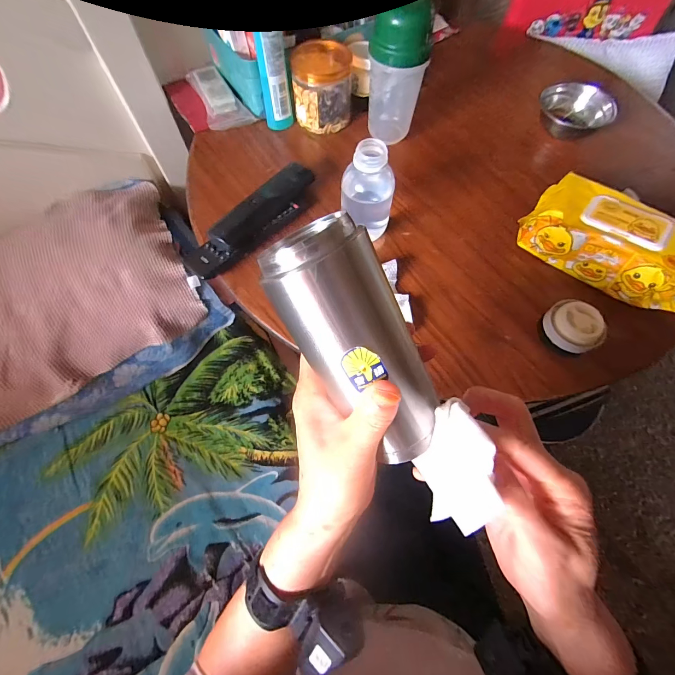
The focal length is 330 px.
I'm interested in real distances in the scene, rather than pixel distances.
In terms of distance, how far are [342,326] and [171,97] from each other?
68.0cm

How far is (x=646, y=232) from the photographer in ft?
1.310

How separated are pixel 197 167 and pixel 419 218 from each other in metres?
0.374

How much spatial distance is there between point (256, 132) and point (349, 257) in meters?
0.537

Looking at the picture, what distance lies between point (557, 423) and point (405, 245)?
0.553 metres

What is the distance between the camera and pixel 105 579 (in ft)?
1.787

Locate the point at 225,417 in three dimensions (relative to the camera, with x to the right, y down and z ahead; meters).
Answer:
(-0.222, 0.160, 0.652)

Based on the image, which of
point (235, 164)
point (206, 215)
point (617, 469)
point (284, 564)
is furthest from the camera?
point (617, 469)

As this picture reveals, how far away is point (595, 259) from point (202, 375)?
0.693 metres

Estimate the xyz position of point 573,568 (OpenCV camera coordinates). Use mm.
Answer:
(135, 132, 186)

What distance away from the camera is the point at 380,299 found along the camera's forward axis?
19.3 cm

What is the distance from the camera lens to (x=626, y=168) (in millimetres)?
553

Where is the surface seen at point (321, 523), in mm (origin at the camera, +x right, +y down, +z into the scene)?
(-10, 122, 215)

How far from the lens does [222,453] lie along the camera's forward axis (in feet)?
2.059

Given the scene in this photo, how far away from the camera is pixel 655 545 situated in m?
0.966

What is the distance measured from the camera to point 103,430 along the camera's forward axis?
2.078ft

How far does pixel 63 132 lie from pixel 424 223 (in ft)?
2.438

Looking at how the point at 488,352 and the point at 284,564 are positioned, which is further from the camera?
the point at 488,352

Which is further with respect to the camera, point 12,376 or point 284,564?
point 12,376

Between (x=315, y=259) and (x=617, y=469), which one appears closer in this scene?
(x=315, y=259)

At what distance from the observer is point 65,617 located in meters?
0.517

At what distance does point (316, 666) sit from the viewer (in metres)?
0.228

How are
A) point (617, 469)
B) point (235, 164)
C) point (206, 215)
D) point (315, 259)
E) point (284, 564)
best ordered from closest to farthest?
1. point (315, 259)
2. point (284, 564)
3. point (206, 215)
4. point (235, 164)
5. point (617, 469)
